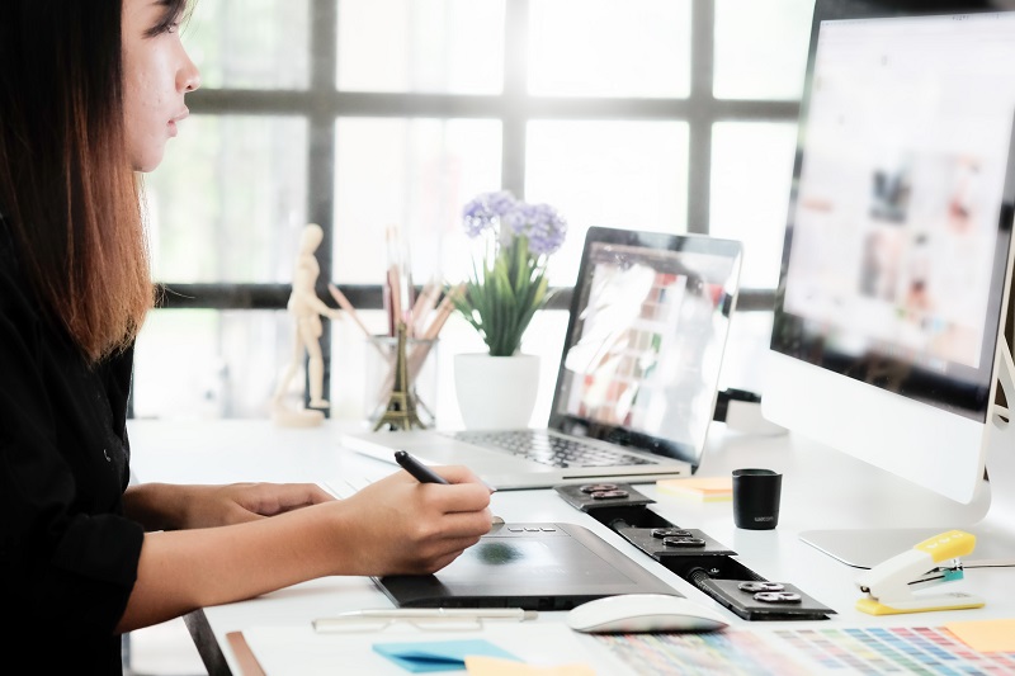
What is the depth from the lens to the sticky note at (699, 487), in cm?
198.7
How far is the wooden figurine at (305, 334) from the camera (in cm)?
252.0
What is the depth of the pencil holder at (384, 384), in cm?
241.5
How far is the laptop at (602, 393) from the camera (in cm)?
217.1
